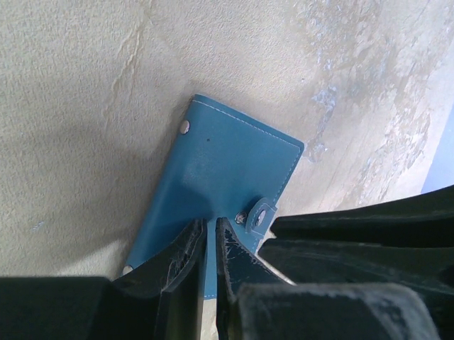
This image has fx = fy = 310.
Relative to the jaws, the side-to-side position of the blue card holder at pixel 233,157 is 0.4 in right.
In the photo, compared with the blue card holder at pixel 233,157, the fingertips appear lower.
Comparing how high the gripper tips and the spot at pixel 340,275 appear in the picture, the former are higher.
